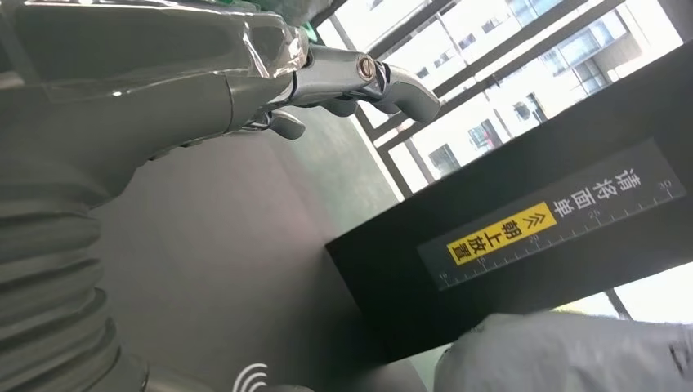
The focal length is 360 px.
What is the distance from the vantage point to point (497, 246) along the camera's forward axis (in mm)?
306

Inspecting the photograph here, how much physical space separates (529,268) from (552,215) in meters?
0.048

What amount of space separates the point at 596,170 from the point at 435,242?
139mm

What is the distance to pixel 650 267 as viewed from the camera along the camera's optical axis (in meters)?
0.258

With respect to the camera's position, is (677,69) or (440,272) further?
(440,272)

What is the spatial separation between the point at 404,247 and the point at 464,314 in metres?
0.082

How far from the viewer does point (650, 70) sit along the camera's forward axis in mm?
245

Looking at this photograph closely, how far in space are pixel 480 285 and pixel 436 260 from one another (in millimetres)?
44

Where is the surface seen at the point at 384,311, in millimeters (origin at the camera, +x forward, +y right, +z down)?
(364, 40, 116)

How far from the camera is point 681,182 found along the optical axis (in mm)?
245

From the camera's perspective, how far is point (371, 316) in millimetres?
373

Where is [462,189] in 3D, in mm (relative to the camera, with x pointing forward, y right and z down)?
(317, 105, -8)

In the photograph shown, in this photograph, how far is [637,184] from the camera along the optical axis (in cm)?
25.6

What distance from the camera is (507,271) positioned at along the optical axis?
0.997 feet

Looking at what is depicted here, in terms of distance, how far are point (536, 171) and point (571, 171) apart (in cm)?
2.5

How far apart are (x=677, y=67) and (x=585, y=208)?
110 millimetres

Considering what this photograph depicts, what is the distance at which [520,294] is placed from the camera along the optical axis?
302mm

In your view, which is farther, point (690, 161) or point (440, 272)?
point (440, 272)

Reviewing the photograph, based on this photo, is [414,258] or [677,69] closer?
[677,69]

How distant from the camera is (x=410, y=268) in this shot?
345 mm

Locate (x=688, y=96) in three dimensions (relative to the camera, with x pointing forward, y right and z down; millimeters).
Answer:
(238, 232, -69)
